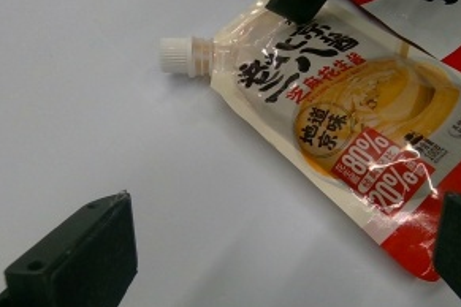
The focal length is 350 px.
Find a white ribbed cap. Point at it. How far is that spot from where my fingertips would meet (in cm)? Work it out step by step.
Where the fingertips would meet: pixel (276, 211), depth ~ 11.4 cm
White ribbed cap: pixel (184, 53), depth ~ 17.1 cm
Forward = object depth - fingertip depth = 17.1 - 11.4 = 5.7 cm
Right of the fingertips ~ -4.1 cm
Down from the fingertips ~ -7.5 cm
Straight-line distance = sqrt(forward**2 + right**2 + down**2) = sqrt(5.7**2 + (-4.1)**2 + (-7.5)**2) = 10.3 cm
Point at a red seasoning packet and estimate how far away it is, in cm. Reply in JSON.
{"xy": [395, 130], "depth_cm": 13.1}
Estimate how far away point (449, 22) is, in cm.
17.0
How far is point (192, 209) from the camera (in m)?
0.149
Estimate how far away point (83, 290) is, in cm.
6.9
